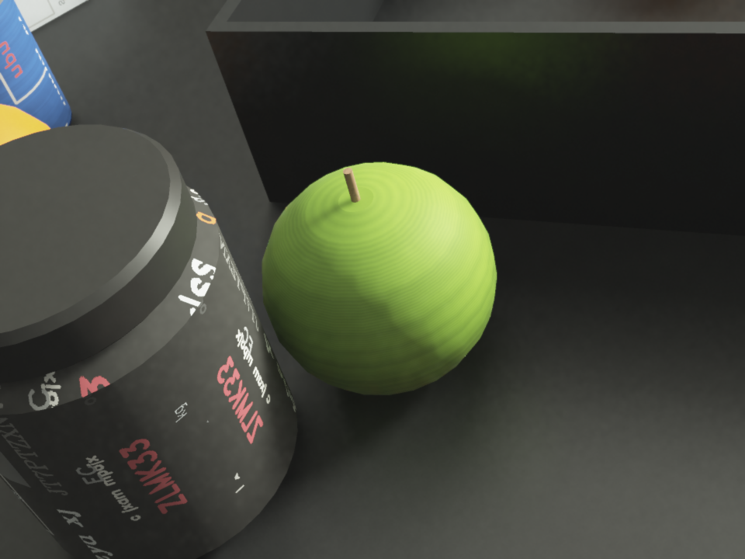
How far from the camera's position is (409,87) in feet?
1.011

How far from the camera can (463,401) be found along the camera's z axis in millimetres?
290

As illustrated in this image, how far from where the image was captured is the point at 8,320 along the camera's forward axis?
0.204m

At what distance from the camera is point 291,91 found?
325mm

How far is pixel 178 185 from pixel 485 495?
117 mm

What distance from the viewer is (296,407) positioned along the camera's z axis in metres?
0.301

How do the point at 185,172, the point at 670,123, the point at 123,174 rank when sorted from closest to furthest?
1. the point at 123,174
2. the point at 670,123
3. the point at 185,172

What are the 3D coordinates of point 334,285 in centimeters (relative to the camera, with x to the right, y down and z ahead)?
(-1.0, 0.2, 25.6)

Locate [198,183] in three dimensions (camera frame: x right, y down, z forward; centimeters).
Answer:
(-6.8, -3.8, 38.7)

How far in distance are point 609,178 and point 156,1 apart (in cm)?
28.1

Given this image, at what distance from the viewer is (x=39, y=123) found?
34.6 centimetres

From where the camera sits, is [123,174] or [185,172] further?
[185,172]

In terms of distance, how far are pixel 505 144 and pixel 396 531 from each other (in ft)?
0.413

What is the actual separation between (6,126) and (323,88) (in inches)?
4.23

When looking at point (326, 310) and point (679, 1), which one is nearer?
point (326, 310)

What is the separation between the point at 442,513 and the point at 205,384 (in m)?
0.077

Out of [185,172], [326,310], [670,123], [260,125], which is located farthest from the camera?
[185,172]

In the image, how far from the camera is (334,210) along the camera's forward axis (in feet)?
0.867

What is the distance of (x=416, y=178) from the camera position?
27.3cm

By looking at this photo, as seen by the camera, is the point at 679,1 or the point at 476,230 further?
the point at 679,1

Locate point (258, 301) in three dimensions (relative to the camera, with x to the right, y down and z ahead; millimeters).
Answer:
(-39, 8, 335)

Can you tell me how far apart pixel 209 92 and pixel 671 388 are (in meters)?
0.243

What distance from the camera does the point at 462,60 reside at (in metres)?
0.294
